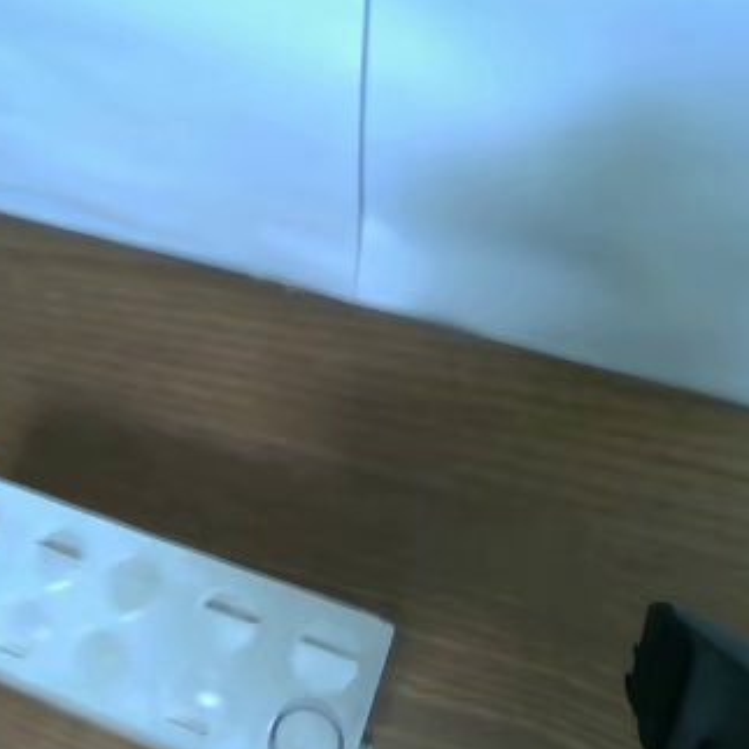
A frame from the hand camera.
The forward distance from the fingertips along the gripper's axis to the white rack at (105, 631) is 89 millimeters.
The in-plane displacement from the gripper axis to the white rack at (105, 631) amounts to 47 millimeters left and 84 millimeters down.
